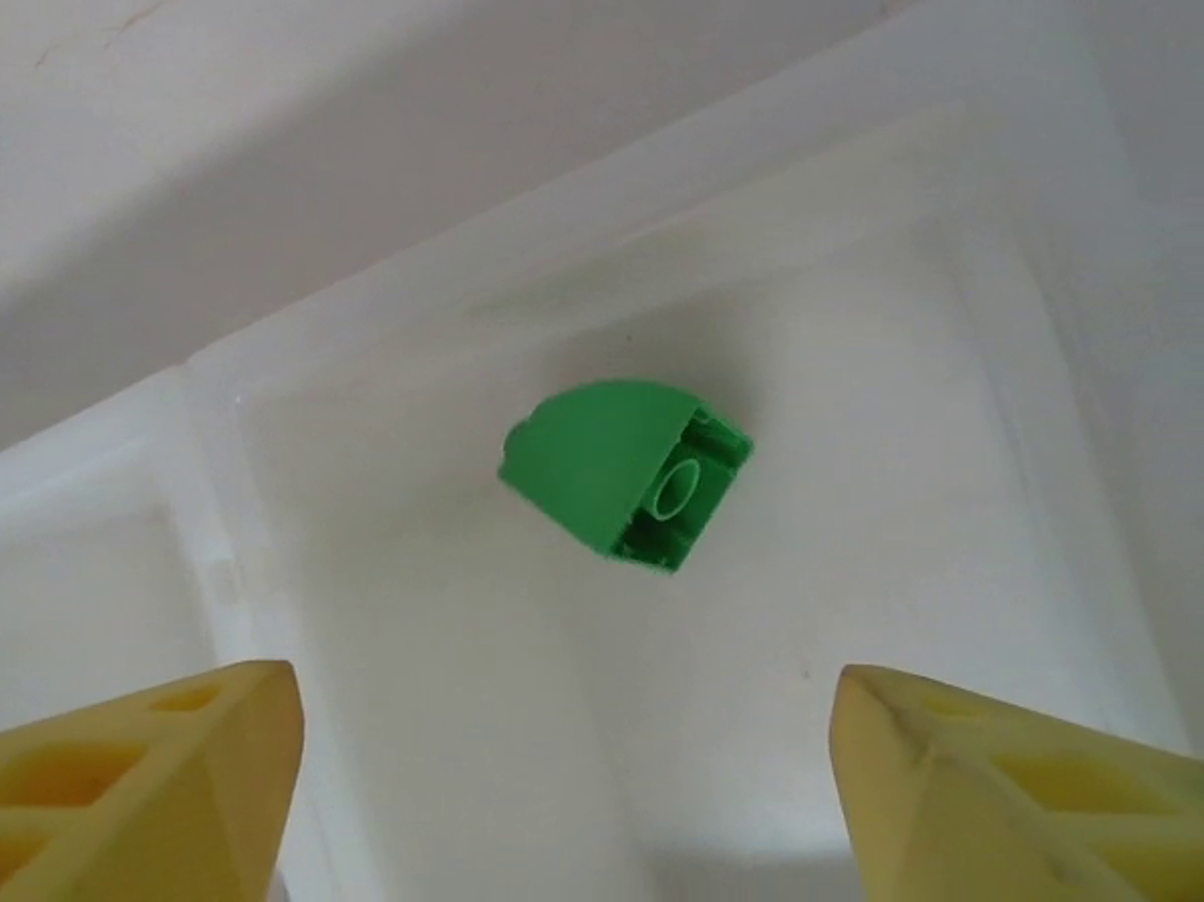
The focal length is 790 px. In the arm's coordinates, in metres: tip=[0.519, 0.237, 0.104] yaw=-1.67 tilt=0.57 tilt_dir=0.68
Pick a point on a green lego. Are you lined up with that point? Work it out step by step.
Green lego: pixel (629, 460)
Where the gripper would land: (720, 555)
Offset right in the picture ≈ -0.009 m
Offset up in the picture ≈ 0.023 m
Picture right, in the arm's axes = (cos(yaw), sin(yaw)) = (cos(-1.67), sin(-1.67)) = (-0.099, -0.995)
Picture up, in the arm's axes = (-sin(yaw), cos(yaw)) = (0.995, -0.099)
Move = offset right * picture right + offset up * picture up = -0.009 * (-0.099, -0.995) + 0.023 * (0.995, -0.099) = (0.024, 0.007) m
New position = tip + move = (0.519, 0.237) + (0.024, 0.007) = (0.543, 0.244) m
Length of the move = sqrt(0.024^2 + 0.007^2) = 0.025 m
Lined up (within 0.02 m)? 0.025 >= 0.02, so no
